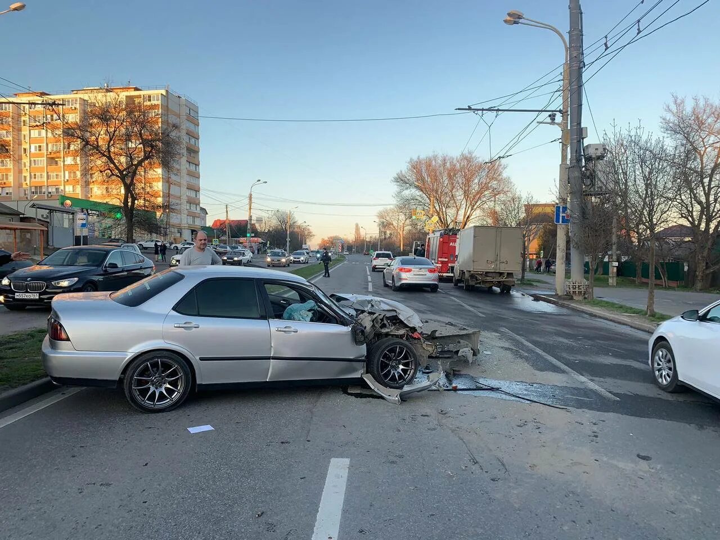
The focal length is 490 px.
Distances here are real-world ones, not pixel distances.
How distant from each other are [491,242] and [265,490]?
1941 cm

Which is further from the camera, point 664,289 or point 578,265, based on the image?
point 664,289

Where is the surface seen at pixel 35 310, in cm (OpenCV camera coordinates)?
(-792, 98, 1196)

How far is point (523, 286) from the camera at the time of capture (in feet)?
92.6

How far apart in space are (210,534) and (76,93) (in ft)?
308

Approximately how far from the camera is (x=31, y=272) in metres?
11.1

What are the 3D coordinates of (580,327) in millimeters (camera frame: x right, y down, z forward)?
(5597, 1462, 12422)

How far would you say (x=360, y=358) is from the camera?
569 cm

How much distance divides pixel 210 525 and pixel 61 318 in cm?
286

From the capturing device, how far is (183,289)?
5211mm

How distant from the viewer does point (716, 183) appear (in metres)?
25.4

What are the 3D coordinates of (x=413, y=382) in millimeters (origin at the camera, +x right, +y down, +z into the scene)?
(680, 1427, 6199)

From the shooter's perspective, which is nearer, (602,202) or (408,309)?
(408,309)

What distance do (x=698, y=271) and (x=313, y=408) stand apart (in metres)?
31.7

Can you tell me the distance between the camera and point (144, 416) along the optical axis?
490 centimetres

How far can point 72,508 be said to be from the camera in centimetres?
322

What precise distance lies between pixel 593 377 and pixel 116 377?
6.17 metres

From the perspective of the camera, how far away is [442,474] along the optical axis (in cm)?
385

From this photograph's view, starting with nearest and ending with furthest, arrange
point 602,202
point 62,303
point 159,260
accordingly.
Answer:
point 62,303 → point 602,202 → point 159,260

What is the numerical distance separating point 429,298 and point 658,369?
1200 centimetres

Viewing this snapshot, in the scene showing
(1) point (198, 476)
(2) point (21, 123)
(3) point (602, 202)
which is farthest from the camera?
(2) point (21, 123)

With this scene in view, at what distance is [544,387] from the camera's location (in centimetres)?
635
